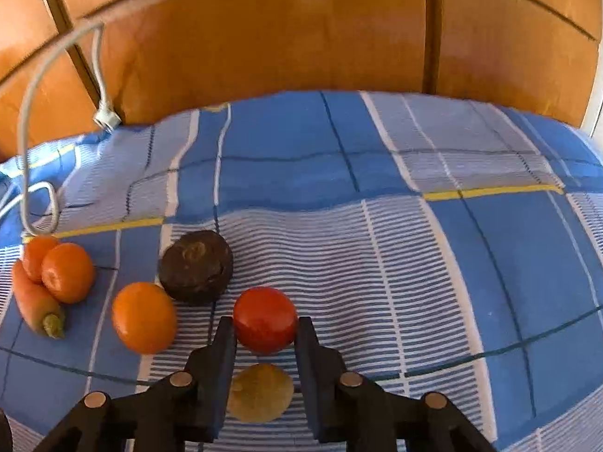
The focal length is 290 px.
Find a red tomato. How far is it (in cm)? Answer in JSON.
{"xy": [264, 317], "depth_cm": 11.2}
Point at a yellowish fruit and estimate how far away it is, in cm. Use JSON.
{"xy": [261, 390], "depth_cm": 10.2}
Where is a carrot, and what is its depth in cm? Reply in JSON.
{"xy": [37, 248], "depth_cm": 16.1}
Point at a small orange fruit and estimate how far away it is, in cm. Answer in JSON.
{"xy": [143, 313], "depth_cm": 12.6}
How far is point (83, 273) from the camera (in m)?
0.156
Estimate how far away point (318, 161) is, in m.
0.194
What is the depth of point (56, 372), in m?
0.135
